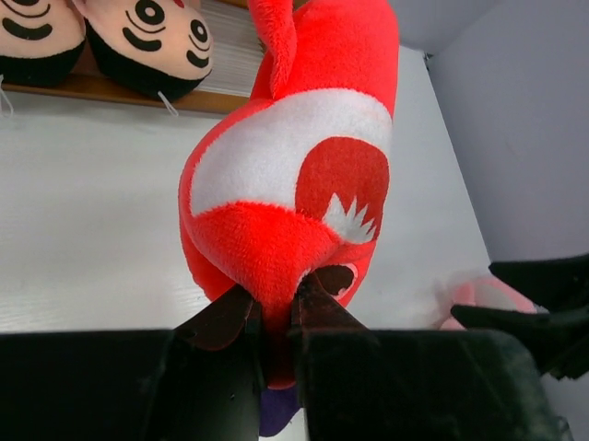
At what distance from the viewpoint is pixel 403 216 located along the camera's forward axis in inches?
22.03

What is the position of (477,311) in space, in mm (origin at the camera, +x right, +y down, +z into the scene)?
(156, 78, 302)

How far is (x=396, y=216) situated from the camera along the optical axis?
0.552 metres

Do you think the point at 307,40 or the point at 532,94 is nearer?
the point at 307,40

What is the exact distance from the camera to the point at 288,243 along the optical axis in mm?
105

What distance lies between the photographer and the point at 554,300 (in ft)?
1.131

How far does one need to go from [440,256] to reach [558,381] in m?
0.322

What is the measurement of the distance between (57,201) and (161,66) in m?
0.153

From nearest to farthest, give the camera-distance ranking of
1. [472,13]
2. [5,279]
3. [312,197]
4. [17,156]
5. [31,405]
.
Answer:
1. [31,405]
2. [312,197]
3. [5,279]
4. [17,156]
5. [472,13]

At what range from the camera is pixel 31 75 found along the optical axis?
29.6 cm

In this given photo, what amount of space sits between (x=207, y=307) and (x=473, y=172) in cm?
75.6

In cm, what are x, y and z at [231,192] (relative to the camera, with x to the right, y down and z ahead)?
(-1.9, -0.8, 10.8)

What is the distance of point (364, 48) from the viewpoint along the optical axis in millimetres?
132

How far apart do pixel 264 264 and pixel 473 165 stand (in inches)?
29.14

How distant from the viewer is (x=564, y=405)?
610mm

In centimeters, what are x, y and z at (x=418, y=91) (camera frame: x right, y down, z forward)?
(24.0, -25.1, 70.0)

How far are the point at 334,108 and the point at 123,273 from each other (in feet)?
0.939

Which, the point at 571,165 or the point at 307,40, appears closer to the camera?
the point at 307,40

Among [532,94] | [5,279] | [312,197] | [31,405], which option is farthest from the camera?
[532,94]

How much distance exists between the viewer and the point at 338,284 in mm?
134

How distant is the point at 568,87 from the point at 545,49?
0.263ft

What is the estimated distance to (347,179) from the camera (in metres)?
0.118
